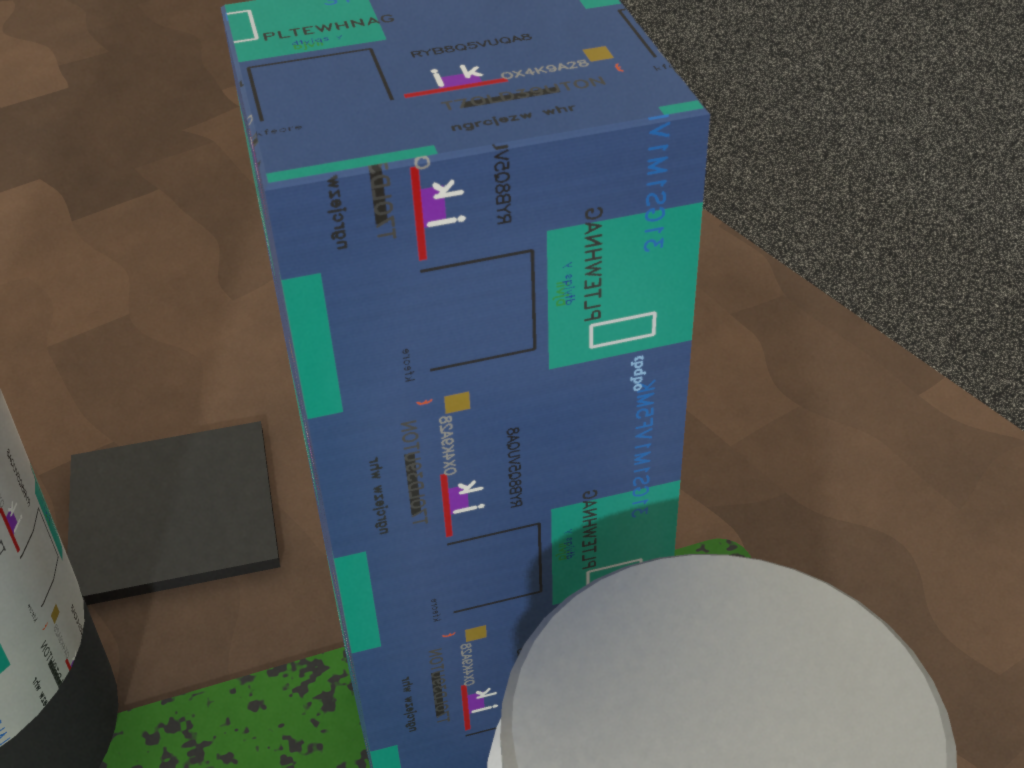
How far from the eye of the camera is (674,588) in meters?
0.231

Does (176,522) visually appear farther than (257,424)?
No

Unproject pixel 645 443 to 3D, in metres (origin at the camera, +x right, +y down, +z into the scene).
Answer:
(0.026, 0.012, 0.252)

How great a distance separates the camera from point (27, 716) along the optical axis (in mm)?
323

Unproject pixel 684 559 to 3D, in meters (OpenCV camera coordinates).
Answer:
(0.032, 0.032, 0.236)

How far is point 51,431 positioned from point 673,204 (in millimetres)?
325

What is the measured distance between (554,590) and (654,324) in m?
0.071

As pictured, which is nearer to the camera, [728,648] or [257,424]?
[728,648]

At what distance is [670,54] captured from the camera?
2295mm

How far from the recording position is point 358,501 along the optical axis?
240 millimetres

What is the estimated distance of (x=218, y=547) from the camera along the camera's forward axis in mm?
417

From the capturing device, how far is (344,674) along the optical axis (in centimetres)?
38.1

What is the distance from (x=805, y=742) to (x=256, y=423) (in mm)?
295

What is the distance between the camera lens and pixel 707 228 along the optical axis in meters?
0.553

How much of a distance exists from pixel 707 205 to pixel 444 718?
170.2 cm

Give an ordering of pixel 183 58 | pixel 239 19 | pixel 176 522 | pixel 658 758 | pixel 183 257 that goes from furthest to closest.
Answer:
pixel 183 58
pixel 183 257
pixel 176 522
pixel 239 19
pixel 658 758

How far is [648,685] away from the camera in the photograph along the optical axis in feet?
0.706
